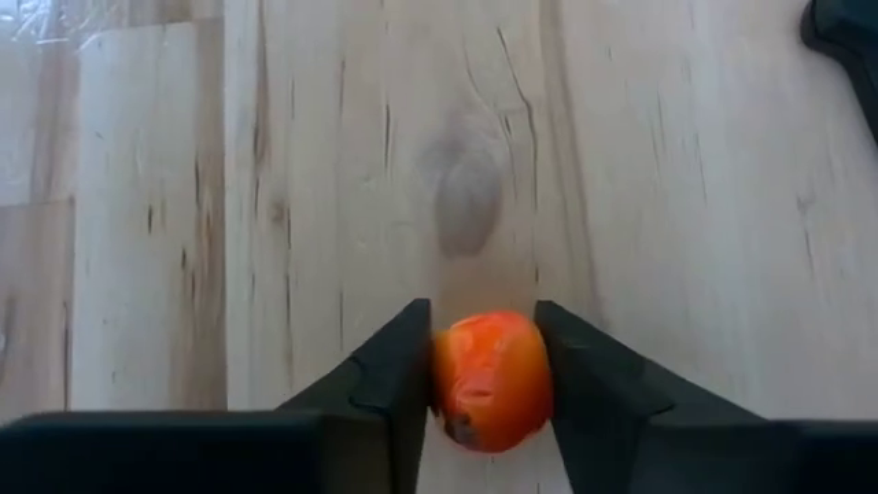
grip width for the tiny orange-red fruit ... 23 millimetres
depth at the tiny orange-red fruit ... 83 millimetres
